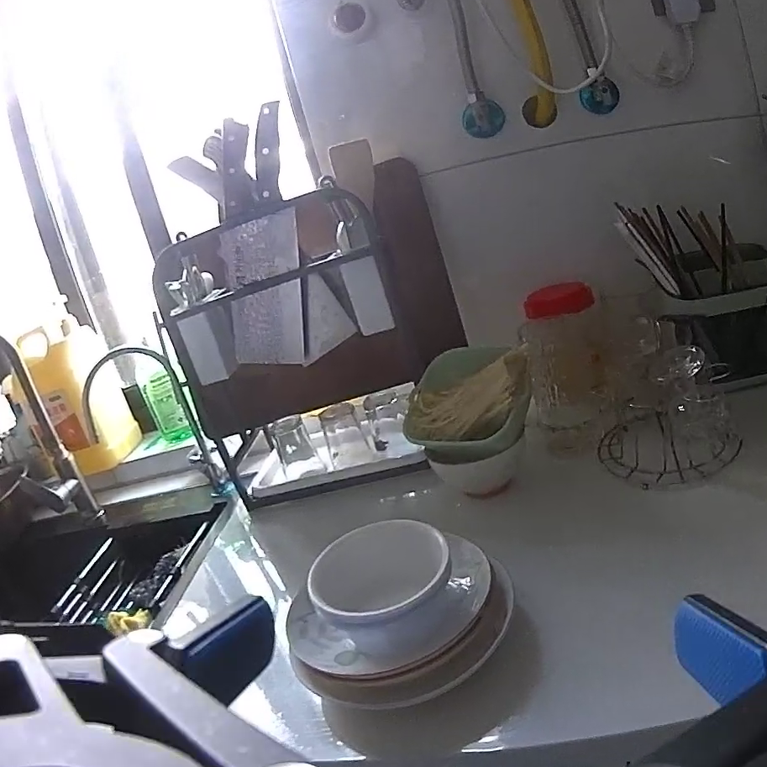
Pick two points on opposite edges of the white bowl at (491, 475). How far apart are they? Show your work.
Actual span ≈ 8.8 cm
Opposite edges: (440, 478), (519, 465)
Span in pixels = √((519 − 440)² + (478 − 465)²) = 80 px
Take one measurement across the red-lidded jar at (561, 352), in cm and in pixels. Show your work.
Actual span ≈ 22.2 cm
Opposite edges: (557, 283), (569, 454)
Span in pixels = √((569 − 557)² + (454 − 283)²) = 171 px
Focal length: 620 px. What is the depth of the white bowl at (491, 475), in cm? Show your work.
Depth = focal length × actual span ÷ span in pixels = 620 × 8.8 ÷ 80 = 68.2 cm
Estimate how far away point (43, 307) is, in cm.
97.0
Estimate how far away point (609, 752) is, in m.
0.378
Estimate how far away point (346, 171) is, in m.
0.676
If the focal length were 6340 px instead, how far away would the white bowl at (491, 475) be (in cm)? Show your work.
Depth = focal length × actual span ÷ span in pixels = 6340 × 8.8 ÷ 80 = 697.4 cm
